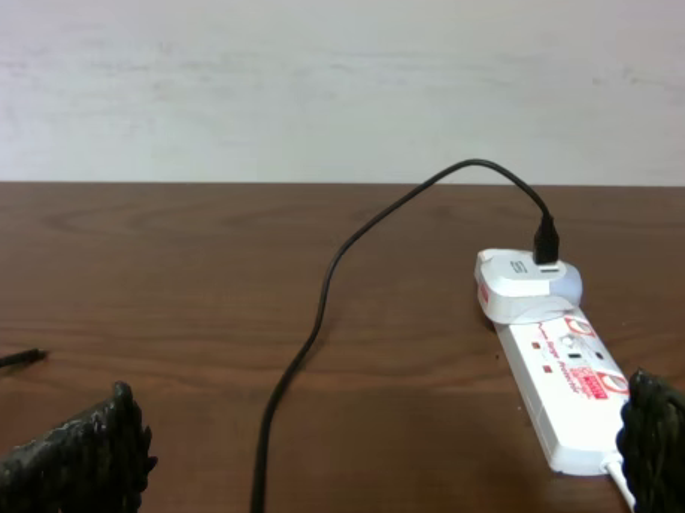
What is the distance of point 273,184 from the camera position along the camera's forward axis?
2.044 feet

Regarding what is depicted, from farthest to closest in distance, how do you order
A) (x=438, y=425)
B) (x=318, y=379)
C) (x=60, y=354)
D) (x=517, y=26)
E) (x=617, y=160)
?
(x=617, y=160) > (x=517, y=26) > (x=60, y=354) > (x=318, y=379) > (x=438, y=425)

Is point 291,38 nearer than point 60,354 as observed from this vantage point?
No

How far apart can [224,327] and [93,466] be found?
305 mm

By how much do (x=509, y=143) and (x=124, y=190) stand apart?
478 millimetres

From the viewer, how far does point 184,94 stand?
566 millimetres

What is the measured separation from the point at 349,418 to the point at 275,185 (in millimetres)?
381

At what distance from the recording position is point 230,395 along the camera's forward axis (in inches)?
12.58

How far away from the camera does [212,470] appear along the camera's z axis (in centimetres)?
27.3

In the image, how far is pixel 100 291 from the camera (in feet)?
1.402

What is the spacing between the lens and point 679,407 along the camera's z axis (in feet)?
0.250

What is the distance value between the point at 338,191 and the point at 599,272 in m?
0.307

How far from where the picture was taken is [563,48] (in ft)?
1.742

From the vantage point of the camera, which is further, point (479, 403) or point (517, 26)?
point (517, 26)

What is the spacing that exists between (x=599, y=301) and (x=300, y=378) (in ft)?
0.843

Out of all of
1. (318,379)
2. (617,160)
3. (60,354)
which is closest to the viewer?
(318,379)

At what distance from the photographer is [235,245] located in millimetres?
488

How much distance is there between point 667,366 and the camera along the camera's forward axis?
0.327 meters

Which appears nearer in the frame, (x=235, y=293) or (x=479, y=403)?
(x=479, y=403)

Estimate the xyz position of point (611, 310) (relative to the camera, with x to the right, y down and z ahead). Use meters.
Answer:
(0.221, 0.045, 0.382)

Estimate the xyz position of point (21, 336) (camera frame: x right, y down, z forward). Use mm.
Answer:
(-241, 60, 378)

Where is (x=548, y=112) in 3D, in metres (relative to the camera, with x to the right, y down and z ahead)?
(0.249, -0.174, 0.568)

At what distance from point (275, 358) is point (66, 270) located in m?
0.239
